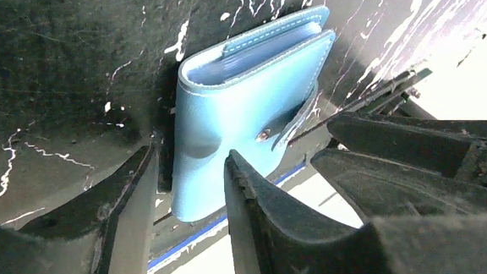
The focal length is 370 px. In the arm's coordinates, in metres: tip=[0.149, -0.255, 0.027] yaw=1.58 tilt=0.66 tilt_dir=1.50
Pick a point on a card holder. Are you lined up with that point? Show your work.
Card holder: pixel (248, 79)
Where the gripper would land, going straight down: (187, 151)
Gap right in the picture ~ 0.021 m
Gap up in the picture ~ 0.035 m
Picture right, in the arm's axes = (cos(yaw), sin(yaw)) = (cos(1.58), sin(1.58)) = (-0.009, 1.000)
Picture up, in the arm's axes = (-sin(yaw), cos(yaw)) = (-1.000, -0.009)
Move = gap right * picture right + gap up * picture up = 0.021 * (-0.009, 1.000) + 0.035 * (-1.000, -0.009) = (-0.035, 0.021) m
Goal = tip + move = (0.149, -0.255) + (-0.035, 0.021) = (0.114, -0.234) m
Length of the move = sqrt((-0.035)**2 + 0.021**2) = 0.041 m
Lined up (within 0.02 m)? 0.041 >= 0.02, so no
